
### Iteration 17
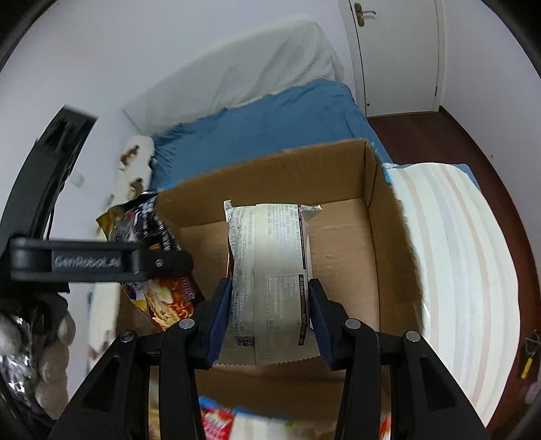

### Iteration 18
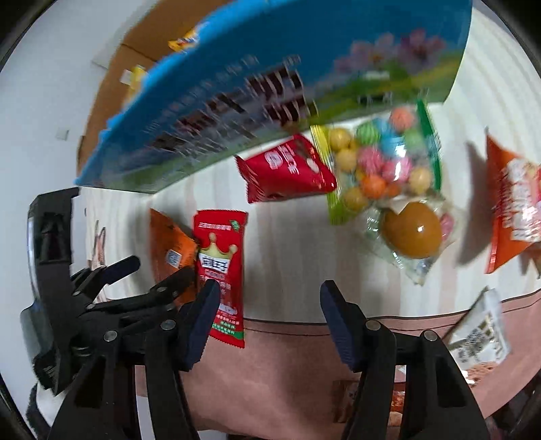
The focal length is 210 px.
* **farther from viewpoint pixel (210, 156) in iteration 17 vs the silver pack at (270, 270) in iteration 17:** pixel (210, 156) in iteration 17
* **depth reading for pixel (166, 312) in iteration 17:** 14.5cm
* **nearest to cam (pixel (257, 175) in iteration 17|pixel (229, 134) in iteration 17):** pixel (257, 175) in iteration 17
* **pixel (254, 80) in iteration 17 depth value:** 113.0cm
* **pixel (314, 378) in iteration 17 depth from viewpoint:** 19.8cm
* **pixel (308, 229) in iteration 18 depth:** 15.9cm
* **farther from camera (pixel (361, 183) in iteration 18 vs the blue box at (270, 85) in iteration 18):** pixel (361, 183) in iteration 18
